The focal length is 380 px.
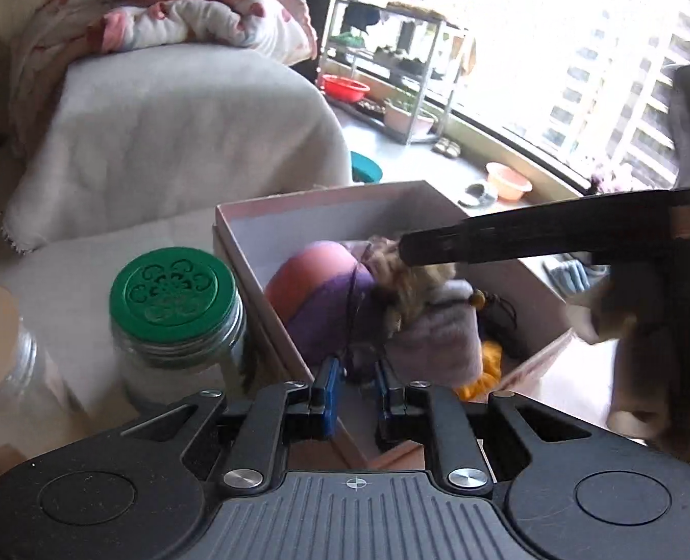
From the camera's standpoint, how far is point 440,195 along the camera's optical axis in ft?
1.08

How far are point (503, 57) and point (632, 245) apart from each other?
7.902ft

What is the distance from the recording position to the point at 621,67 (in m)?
1.42

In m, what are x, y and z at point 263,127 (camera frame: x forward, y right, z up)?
(0.314, -0.072, 0.134)

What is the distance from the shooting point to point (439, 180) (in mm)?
1785

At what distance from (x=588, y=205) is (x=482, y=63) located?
7.925 feet

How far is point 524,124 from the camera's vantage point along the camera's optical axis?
1979 millimetres

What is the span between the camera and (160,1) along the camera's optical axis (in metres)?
0.33

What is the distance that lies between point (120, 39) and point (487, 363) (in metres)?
0.46

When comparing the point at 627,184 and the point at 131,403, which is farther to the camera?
the point at 627,184

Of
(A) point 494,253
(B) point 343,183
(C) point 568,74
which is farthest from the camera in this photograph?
(C) point 568,74

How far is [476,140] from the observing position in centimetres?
202.5

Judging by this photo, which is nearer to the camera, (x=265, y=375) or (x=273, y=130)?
(x=265, y=375)

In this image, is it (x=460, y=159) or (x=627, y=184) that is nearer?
(x=627, y=184)

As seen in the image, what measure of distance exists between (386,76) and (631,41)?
165.7 cm

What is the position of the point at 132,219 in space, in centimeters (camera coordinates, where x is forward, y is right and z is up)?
(29.5, -18.6, 5.3)

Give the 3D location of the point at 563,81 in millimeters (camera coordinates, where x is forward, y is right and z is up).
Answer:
(1705, 1242, 1131)

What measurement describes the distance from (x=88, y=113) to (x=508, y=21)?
7.929 ft

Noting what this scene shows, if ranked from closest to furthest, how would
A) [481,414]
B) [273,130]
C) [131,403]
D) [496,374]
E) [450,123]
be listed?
1. [481,414]
2. [131,403]
3. [496,374]
4. [273,130]
5. [450,123]

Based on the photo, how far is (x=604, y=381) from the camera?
0.28 metres

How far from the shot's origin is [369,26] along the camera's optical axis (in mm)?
2033

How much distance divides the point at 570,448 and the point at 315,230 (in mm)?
267

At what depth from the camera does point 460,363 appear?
19.9 cm
